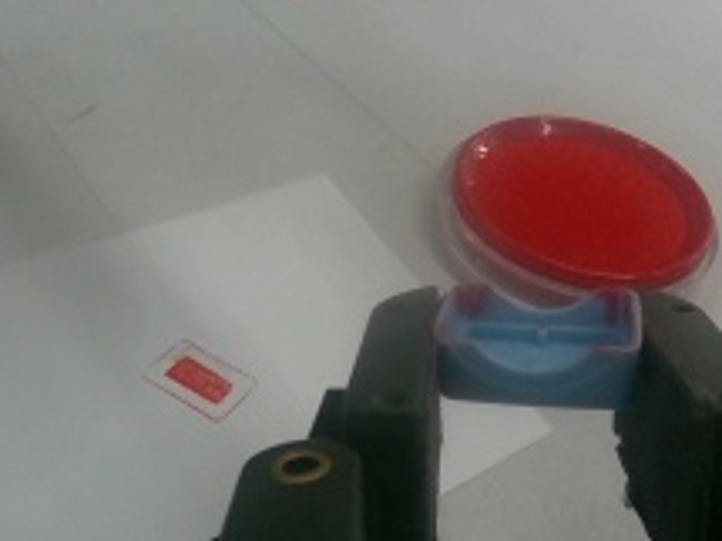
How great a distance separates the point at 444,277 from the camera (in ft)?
0.633

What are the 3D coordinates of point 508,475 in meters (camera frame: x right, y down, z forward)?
(0.031, 0.043, 0.150)

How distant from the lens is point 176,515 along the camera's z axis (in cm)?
14.1

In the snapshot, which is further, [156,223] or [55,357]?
[156,223]

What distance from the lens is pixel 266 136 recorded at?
235 millimetres

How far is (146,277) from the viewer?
0.616 feet

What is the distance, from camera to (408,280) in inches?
7.53

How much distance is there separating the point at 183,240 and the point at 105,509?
0.077 m

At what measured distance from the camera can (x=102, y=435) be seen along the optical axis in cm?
15.4

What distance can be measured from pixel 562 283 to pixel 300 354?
66mm

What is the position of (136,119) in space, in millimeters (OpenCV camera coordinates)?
(-67, -46, 237)

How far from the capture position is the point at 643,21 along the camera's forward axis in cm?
32.6

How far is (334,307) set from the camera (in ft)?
0.601

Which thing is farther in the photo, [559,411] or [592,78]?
[592,78]

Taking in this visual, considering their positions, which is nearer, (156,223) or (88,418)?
(88,418)

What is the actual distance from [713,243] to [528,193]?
5.3 centimetres

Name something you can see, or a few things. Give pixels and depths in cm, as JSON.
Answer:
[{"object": "sheet", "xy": [92, 394], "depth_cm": 16.1}, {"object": "small blue cap", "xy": [538, 347], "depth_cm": 7.9}]

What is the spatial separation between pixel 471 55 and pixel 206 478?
0.200 m
